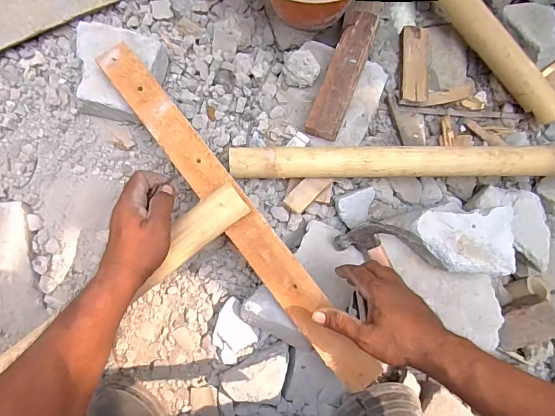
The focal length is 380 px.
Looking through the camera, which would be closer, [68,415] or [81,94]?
[68,415]

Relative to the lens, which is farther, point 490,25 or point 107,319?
point 490,25

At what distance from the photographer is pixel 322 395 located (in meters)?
0.594

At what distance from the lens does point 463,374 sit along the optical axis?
36.7 cm

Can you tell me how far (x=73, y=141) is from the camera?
66.5 centimetres

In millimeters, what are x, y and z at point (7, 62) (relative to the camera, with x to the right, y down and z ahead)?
(-495, -267, 701)

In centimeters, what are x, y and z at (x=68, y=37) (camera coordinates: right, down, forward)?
(-39.5, -32.4, 72.6)

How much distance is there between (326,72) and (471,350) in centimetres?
51.7

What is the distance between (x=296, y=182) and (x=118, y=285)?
36.0cm

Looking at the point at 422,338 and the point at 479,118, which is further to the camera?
the point at 479,118

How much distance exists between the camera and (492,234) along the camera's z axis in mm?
575

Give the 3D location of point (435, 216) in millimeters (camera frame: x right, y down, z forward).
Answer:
(233, 13, 567)

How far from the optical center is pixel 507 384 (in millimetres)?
346

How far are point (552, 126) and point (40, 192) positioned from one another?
3.236ft

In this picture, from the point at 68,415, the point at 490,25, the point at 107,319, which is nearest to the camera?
the point at 68,415

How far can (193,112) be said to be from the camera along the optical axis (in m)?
0.692

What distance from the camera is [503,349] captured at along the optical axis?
2.169 feet

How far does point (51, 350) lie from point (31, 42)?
62.7cm

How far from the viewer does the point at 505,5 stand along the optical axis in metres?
0.790

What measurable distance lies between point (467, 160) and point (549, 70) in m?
0.346

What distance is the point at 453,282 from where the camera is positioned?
25.16 inches

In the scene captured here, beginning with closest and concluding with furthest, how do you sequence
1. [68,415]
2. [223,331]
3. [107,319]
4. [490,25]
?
1. [68,415]
2. [107,319]
3. [223,331]
4. [490,25]

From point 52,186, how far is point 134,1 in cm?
39.3
